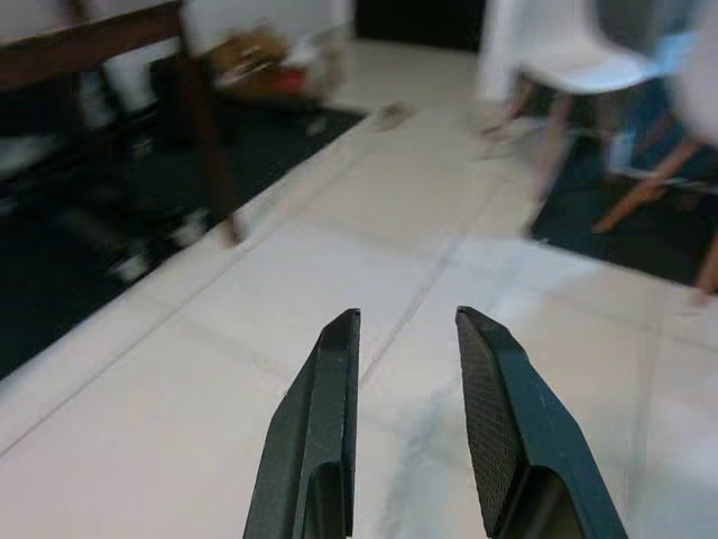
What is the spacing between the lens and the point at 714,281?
3.482 feet

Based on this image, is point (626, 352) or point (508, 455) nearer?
point (508, 455)

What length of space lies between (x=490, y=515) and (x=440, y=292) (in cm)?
107.4

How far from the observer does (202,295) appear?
118.2 cm

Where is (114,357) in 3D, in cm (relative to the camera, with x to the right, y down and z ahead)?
(-56.2, 21.3, 104.1)

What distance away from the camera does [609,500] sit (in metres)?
0.06

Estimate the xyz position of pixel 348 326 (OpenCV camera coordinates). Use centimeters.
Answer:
(-0.2, 1.3, 9.6)

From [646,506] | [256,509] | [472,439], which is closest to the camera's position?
[256,509]

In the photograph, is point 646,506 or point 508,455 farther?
point 646,506

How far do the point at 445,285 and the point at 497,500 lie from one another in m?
1.10

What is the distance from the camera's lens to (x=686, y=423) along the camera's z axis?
0.87m

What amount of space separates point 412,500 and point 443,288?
0.52m

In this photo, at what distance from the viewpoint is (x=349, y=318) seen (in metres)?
0.10

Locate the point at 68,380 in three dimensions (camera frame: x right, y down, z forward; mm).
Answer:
(-644, 255, 1003)

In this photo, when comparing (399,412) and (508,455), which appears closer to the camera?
(508,455)

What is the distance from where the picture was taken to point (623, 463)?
83.1 cm

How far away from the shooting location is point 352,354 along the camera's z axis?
8.5cm

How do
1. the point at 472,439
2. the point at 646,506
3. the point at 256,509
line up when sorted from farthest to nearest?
the point at 646,506 → the point at 472,439 → the point at 256,509

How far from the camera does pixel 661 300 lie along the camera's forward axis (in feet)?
3.52

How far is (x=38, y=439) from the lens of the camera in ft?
2.96

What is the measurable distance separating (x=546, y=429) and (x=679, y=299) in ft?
4.09

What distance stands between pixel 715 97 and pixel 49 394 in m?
1.57

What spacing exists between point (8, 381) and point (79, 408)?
0.681ft
